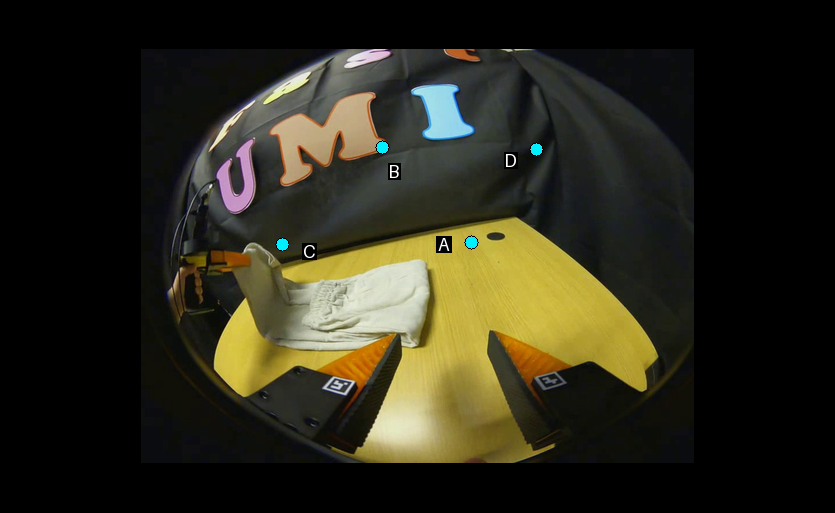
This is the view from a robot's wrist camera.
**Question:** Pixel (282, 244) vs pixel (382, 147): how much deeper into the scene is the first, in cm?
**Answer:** roughly 15.6 cm

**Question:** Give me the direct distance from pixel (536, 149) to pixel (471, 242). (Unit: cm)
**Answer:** roughly 50.1 cm

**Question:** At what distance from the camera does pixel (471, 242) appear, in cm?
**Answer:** roughly 53.5 cm

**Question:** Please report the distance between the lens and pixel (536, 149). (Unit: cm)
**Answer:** roughly 47.7 cm

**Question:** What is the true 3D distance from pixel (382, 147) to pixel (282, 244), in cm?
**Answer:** roughly 60.2 cm

